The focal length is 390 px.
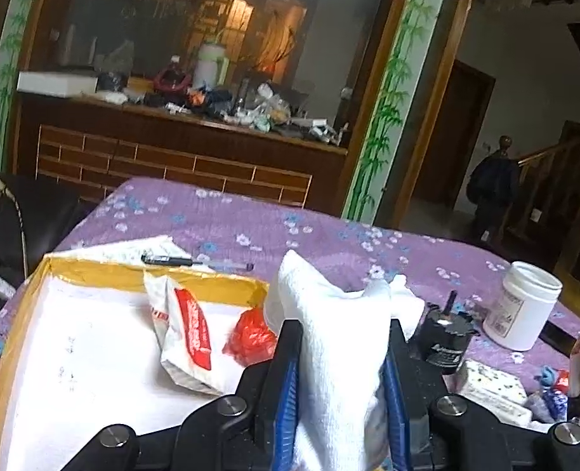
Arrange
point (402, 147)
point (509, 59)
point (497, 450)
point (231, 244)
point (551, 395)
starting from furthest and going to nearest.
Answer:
point (509, 59) → point (402, 147) → point (231, 244) → point (551, 395) → point (497, 450)

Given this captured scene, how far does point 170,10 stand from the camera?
1.19m

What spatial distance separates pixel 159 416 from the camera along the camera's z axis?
24.7 cm

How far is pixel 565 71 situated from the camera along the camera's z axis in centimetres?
386.5

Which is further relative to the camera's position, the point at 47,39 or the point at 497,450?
the point at 47,39

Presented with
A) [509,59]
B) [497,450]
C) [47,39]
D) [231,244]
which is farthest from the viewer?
[509,59]

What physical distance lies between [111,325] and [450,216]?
4.66 meters

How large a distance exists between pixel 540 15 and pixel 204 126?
15.375 feet

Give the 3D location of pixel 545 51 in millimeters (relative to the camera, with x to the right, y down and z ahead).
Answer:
(3243, -2416, 3874)

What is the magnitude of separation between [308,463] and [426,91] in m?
1.49

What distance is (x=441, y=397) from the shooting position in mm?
78

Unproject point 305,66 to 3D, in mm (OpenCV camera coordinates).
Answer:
(45, -612, 1336)

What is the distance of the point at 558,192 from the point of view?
10.214 feet

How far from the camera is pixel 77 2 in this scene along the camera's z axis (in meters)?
1.11

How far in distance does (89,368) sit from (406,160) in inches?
54.25

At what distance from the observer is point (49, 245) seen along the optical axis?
93.6 centimetres

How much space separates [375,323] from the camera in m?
0.10

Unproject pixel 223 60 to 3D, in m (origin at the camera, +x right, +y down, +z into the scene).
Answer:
(-0.254, -0.622, 1.297)

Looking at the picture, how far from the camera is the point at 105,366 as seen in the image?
271 millimetres

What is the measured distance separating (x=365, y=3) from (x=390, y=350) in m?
1.49

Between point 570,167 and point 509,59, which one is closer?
point 570,167

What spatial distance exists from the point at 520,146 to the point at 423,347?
5199 millimetres
